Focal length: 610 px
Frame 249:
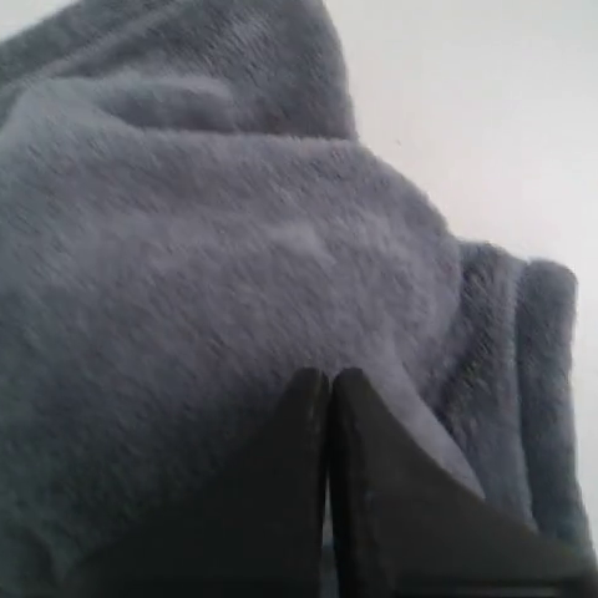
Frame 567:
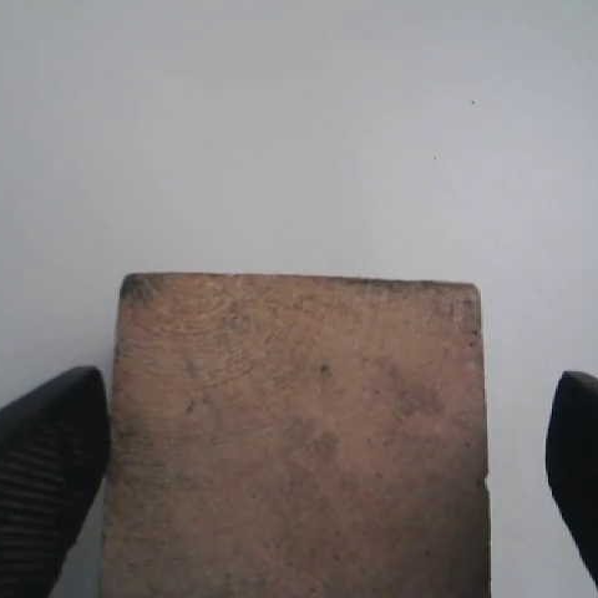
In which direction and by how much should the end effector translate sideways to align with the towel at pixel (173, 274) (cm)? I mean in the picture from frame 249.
left 3.6

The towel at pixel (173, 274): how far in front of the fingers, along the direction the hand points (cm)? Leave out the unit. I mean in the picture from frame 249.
3.7

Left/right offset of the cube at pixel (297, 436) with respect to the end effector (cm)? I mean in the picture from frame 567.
left 0.7

